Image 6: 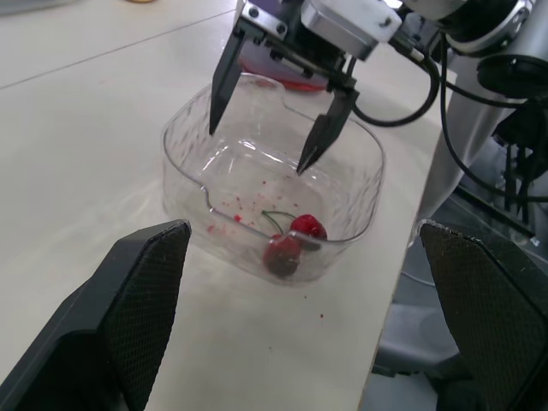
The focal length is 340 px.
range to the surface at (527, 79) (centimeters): 29
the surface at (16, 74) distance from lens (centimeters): 32
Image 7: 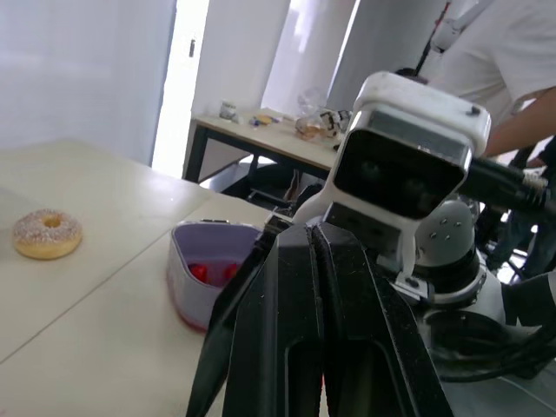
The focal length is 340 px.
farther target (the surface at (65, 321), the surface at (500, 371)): surface at (65, 321)
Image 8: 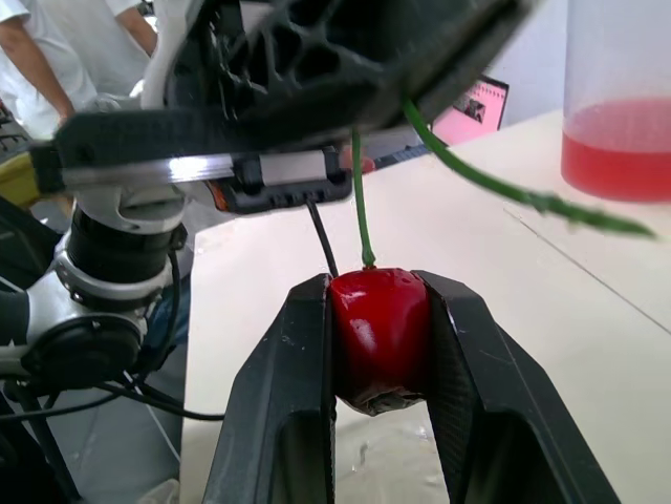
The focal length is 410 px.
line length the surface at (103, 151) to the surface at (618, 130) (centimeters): 49
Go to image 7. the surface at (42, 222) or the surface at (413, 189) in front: surface at (413, 189)
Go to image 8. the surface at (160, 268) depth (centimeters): 26
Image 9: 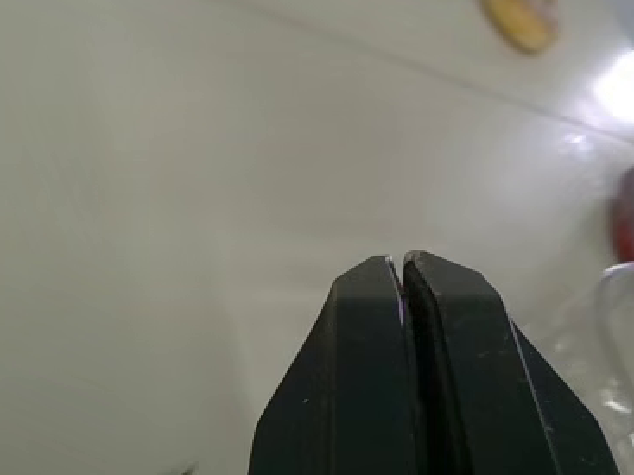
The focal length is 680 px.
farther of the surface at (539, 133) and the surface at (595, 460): surface at (539, 133)
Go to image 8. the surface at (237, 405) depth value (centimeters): 6
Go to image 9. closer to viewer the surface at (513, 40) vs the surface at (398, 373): surface at (398, 373)
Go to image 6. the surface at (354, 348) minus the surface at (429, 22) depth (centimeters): -5
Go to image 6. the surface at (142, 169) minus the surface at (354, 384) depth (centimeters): 6
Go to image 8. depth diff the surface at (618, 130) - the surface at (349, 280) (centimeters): 34
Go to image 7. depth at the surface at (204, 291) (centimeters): 36
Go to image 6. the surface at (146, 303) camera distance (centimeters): 7
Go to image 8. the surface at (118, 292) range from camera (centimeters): 25
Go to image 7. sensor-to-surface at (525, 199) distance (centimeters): 12
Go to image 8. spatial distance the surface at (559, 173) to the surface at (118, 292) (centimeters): 51
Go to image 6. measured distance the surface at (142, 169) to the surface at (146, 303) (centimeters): 23
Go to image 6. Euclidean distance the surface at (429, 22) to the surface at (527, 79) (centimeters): 10
